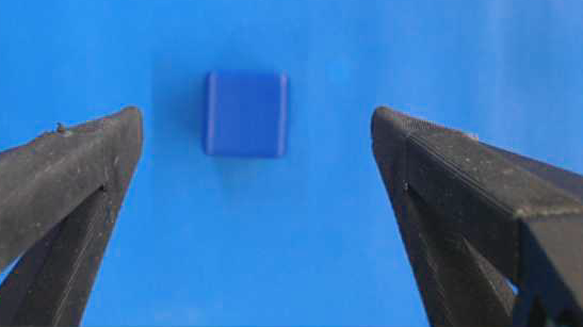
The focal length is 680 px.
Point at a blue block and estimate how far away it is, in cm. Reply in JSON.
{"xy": [246, 114], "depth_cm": 31.6}
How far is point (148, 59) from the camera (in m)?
0.353
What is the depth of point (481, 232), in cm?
9.9
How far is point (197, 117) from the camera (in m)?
0.353
